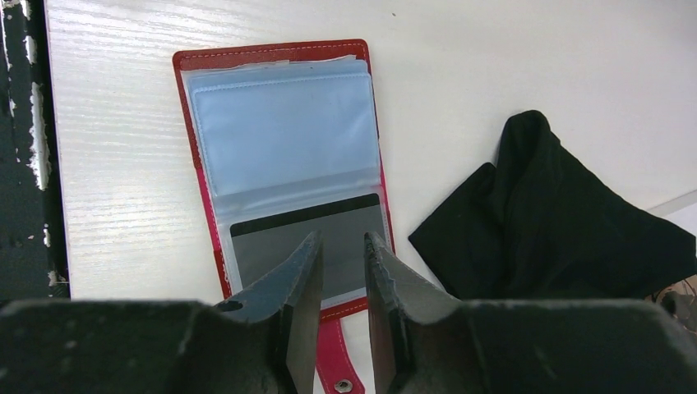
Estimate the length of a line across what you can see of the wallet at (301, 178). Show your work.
Actual size ≈ 10.0 cm
Endpoints: (200, 192), (381, 168)
Size in the image = √((381 − 200)² + (192 − 168)²) = 183 px
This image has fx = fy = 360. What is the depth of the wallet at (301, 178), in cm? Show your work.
Distance = focal length × actual size / size in the image = 360 × 10.0 / 183 = 19.7 cm
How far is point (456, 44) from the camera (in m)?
0.229
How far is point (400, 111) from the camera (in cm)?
21.9
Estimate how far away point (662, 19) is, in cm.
29.3
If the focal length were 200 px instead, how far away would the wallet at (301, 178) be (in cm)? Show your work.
Distance = focal length × actual size / size in the image = 200 × 10.0 / 183 = 10.9 cm
